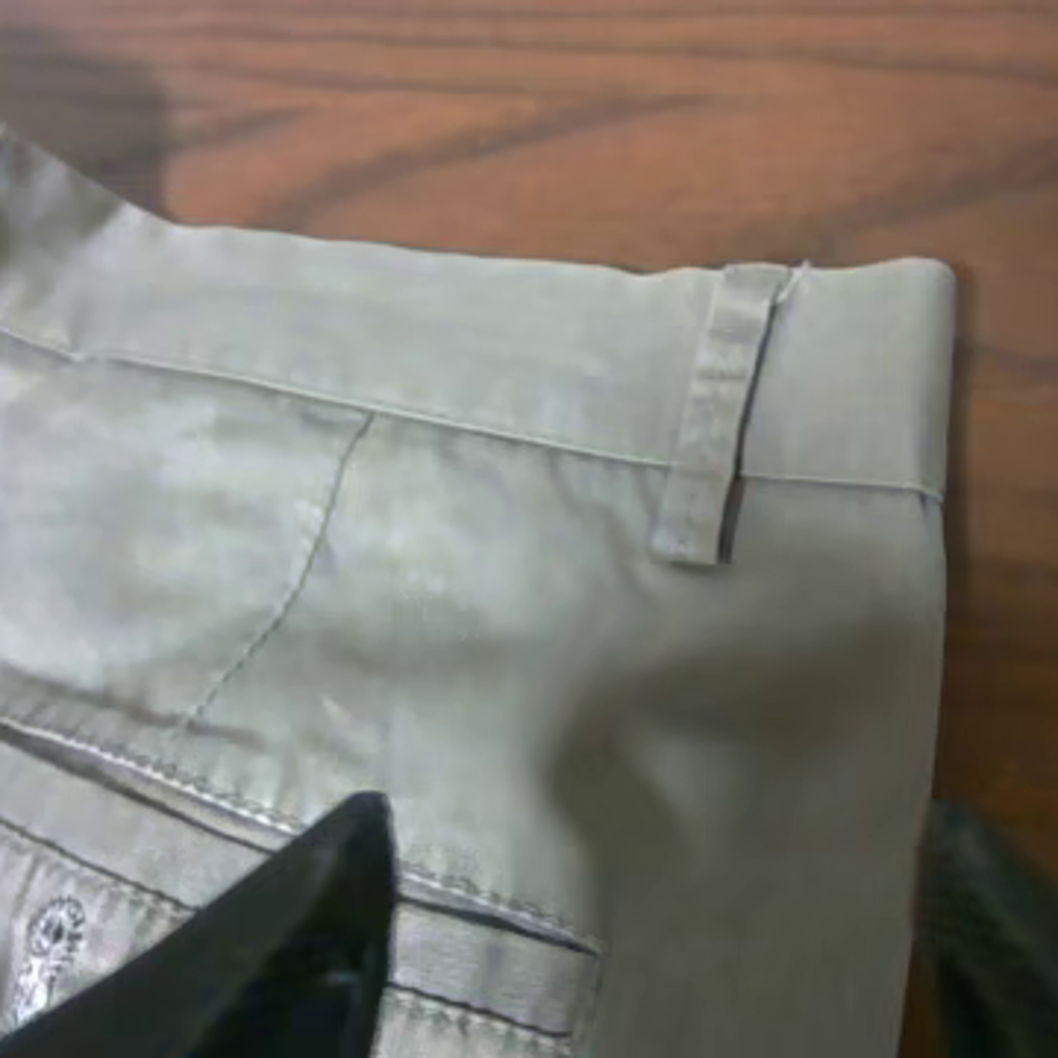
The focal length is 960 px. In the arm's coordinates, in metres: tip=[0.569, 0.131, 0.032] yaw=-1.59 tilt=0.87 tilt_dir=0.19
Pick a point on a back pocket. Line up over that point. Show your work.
Back pocket: at (168, 780)
Spot straight below the gripper: (724, 894)
Error right in the image ~ -0.090 m
Error up in the image ~ 0.017 m
Image right, in the arm's axes = (cos(yaw), sin(yaw)) = (cos(-1.59), sin(-1.59)) = (-0.019, -1.000)
Image up, in the arm's axes = (-sin(yaw), cos(yaw)) = (1.000, -0.019)
Move = error right * image right + error up * image up = -0.090 * (-0.019, -1.000) + 0.017 * (1.000, -0.019) = (0.019, 0.090) m
New position = tip + move = (0.569, 0.131) + (0.019, 0.090) = (0.588, 0.221) m
Length of the move = sqrt(0.019**2 + 0.090**2) = 0.092 m
Lined up before moving (within 0.02 m)? 0.092 >= 0.02, so no
